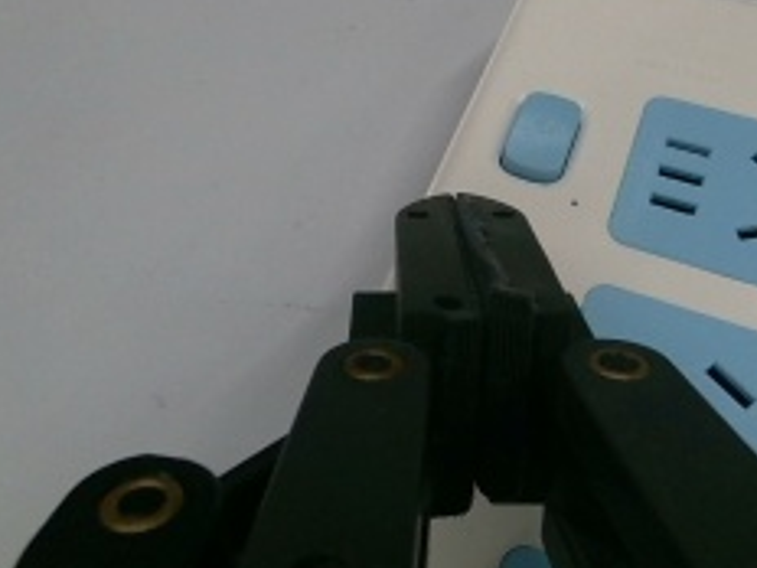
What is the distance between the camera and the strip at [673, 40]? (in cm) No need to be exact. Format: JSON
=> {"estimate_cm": 14}
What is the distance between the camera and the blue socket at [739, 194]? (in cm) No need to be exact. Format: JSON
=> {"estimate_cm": 12}
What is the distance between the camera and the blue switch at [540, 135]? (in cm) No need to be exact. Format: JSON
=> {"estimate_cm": 13}
